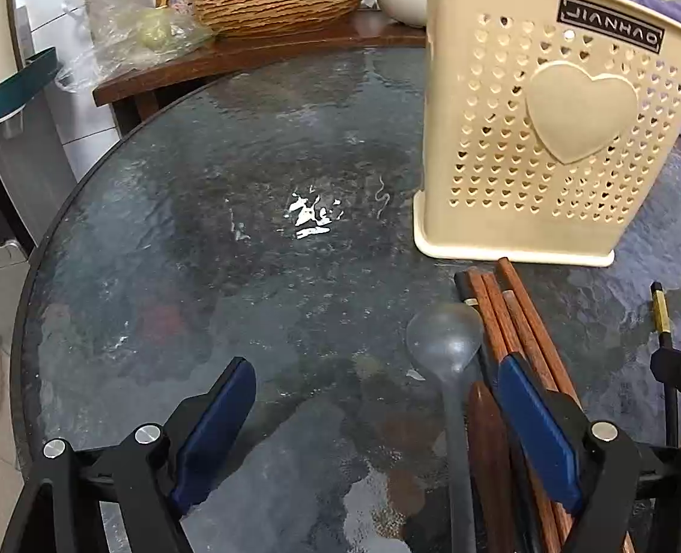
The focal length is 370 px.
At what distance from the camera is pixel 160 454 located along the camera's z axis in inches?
2.81

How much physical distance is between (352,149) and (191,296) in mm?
177

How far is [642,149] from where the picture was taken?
0.127 metres

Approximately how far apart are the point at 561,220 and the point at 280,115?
0.941 feet

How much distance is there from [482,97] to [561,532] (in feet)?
0.586

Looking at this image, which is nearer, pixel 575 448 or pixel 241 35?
pixel 575 448

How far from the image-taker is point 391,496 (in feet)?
0.416

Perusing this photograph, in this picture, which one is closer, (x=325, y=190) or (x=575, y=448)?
(x=575, y=448)

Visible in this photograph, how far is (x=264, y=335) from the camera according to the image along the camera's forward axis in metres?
0.181

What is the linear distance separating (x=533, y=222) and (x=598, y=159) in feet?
0.167

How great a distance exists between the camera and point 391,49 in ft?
1.703

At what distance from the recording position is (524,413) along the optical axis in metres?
0.090

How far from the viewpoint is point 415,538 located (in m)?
0.114

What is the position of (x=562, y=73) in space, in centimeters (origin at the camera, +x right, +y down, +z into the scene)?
(8.7, -8.1, 11.1)

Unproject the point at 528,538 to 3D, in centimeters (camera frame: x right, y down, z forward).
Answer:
(6.9, 10.4, 10.2)

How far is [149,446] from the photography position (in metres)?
0.071

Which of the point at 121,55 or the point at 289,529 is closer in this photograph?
the point at 289,529
